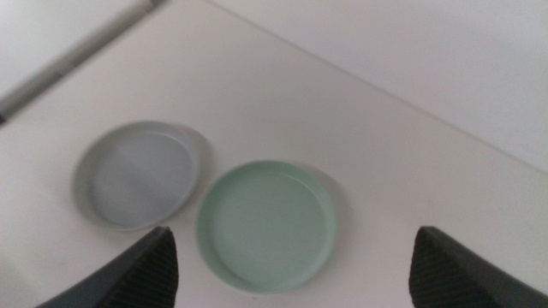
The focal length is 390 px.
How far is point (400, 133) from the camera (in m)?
0.594
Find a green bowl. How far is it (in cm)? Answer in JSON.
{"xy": [267, 224], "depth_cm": 52.2}
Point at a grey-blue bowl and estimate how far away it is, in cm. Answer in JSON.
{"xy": [139, 174], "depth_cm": 58.1}
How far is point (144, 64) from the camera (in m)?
0.717
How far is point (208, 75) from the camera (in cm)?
69.0
